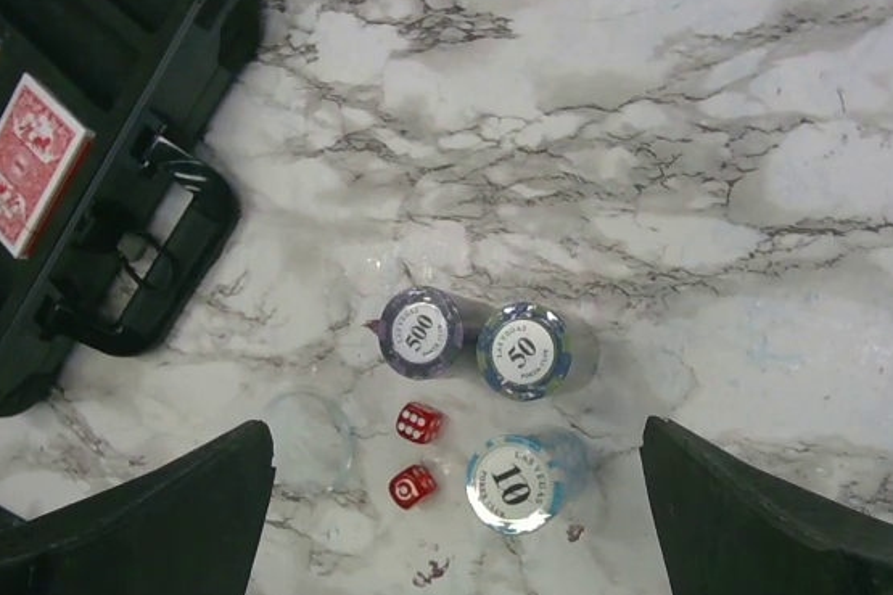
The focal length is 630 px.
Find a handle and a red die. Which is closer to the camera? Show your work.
Handle: at (195, 243), depth ≈ 37.6 cm
Red die: at (414, 484), depth ≈ 32.3 cm
Depths: 32.3 < 37.6
Closer to the camera: red die
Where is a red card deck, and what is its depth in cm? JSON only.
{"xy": [34, 148], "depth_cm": 36.6}
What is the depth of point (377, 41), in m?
0.356
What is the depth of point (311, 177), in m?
0.369
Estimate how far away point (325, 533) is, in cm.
36.1
